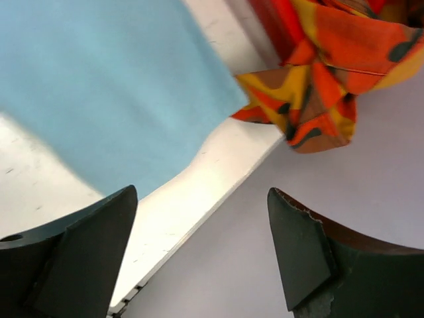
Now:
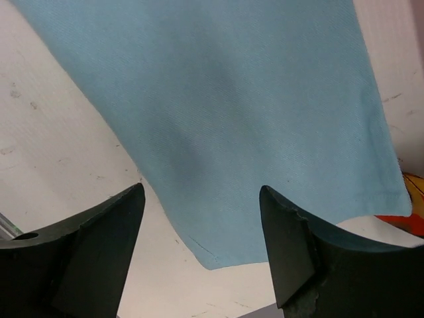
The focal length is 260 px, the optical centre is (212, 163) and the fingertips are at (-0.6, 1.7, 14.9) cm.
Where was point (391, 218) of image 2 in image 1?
[243, 115]
